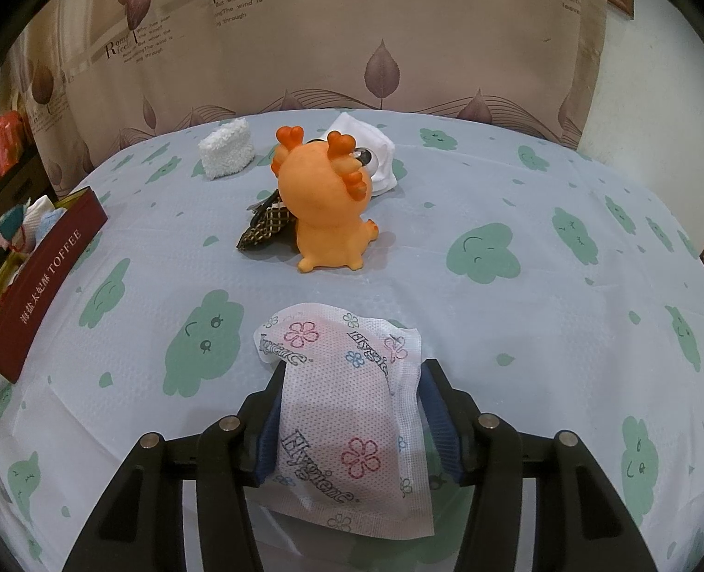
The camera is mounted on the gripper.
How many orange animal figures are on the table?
One
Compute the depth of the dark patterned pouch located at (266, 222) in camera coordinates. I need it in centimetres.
roughly 16.5 centimetres
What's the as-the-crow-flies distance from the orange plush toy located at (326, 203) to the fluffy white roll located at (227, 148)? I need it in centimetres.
roughly 18.5 centimetres
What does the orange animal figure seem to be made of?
Smooth plastic or rubber
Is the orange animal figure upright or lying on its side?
The orange animal figure is upright.
